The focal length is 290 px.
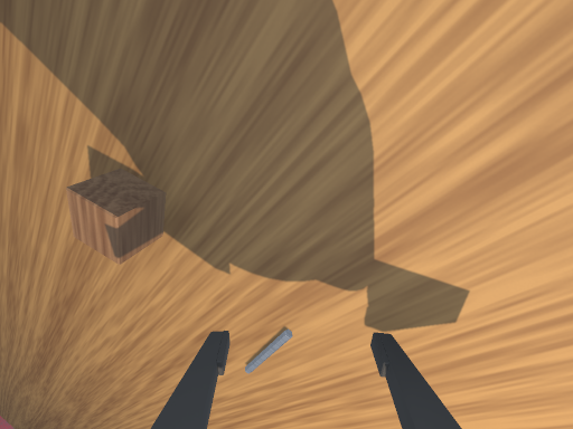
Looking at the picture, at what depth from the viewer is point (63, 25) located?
12.7 cm

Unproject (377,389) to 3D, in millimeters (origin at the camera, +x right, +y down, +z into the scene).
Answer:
(48, 93, 152)

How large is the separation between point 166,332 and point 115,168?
5.04 inches

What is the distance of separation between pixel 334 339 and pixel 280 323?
3.0cm

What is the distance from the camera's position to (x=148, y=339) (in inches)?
9.07

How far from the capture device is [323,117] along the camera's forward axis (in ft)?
0.332

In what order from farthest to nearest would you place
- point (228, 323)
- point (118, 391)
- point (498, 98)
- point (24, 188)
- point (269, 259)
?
point (118, 391) > point (24, 188) > point (228, 323) > point (269, 259) > point (498, 98)

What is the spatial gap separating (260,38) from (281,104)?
22 millimetres

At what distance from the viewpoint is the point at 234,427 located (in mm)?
240

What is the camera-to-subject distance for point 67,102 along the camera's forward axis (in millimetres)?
148

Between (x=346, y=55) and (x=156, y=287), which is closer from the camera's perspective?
(x=346, y=55)

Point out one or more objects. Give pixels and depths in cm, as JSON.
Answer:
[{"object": "cube", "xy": [116, 213], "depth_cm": 12.5}]

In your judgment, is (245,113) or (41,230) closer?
(245,113)

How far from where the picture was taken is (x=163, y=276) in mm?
183

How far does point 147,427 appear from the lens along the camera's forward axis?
0.331 metres

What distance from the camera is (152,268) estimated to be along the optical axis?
0.604 feet

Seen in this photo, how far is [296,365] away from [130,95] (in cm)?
16.9

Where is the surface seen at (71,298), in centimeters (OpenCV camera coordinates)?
(-19.2, 7.5, 25.5)
